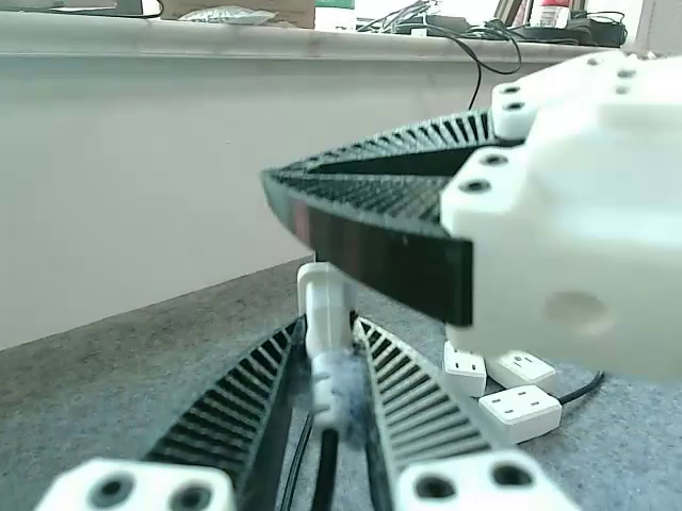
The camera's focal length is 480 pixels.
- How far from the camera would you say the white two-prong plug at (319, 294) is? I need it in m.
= 0.126
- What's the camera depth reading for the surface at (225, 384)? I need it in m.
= 0.101
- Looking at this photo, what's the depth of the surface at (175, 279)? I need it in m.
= 0.491
